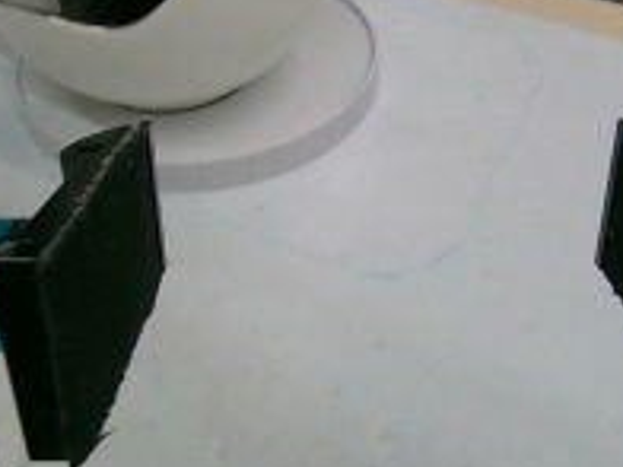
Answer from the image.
Could you estimate how far the bowl at (179, 17) is from the camera (cm)? Roughly is fine. 23 cm
Estimate the camera's range to pixel (300, 262). (Unit: cm) Roughly is fine. 25 cm
What's the depth of pixel (284, 252) in this frame (cm)? Roughly is fine. 25 cm
Under 80 cm from the camera, pixel (348, 42)? Write 1 for yes and 0 for no. 1
Which one's nearer, pixel (538, 100) or pixel (526, 312)? Pixel (526, 312)
